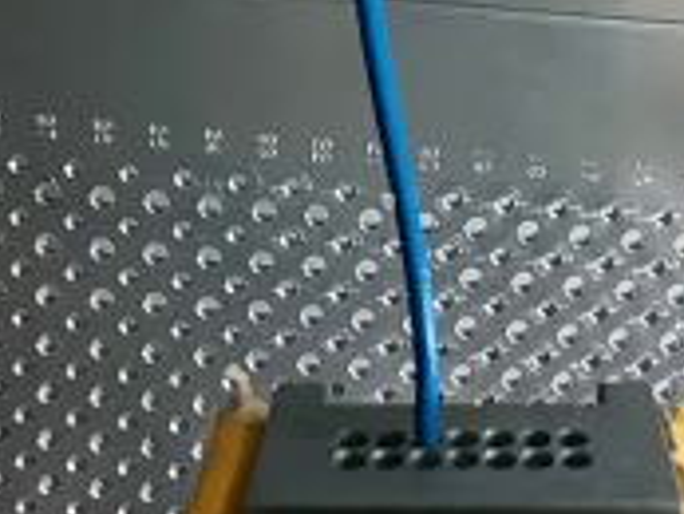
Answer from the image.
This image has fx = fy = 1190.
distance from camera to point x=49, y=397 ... 48 cm
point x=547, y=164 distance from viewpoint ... 44 cm
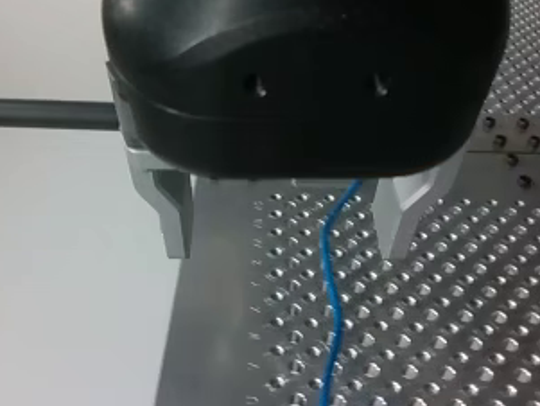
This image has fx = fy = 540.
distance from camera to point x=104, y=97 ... 174 cm
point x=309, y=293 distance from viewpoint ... 33 cm
